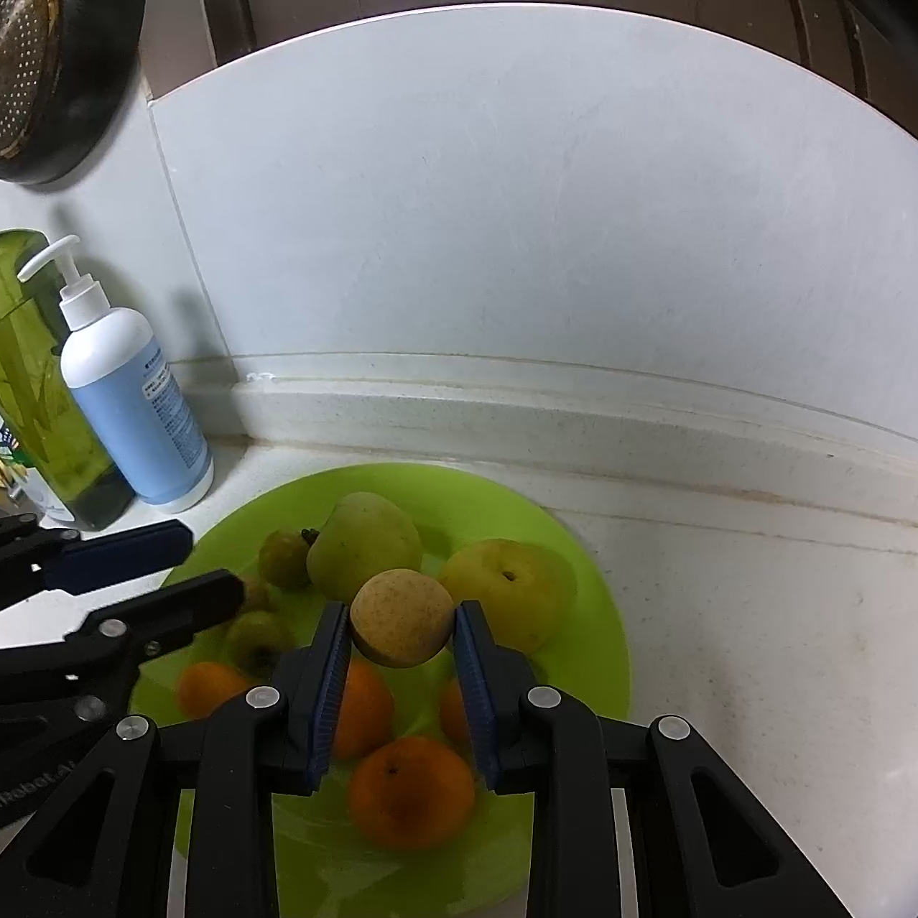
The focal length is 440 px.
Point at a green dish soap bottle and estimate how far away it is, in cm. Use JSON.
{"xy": [42, 423], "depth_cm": 20.6}
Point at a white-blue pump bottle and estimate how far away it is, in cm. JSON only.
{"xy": [113, 364], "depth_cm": 18.9}
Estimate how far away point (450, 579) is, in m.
0.159
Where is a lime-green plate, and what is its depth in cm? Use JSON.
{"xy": [488, 870], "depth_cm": 10.6}
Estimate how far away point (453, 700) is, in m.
0.144
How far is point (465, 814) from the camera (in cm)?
11.3
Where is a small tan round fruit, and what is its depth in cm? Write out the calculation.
Pixel: (401, 614)
Edges: (351, 618), (452, 618)
Apparent size = 452 - 351 = 101 px
Actual size ≈ 2.7 cm
Distance from the camera = focal length · actual size / apparent size = 440 · 2.7 / 101 = 11.8 cm
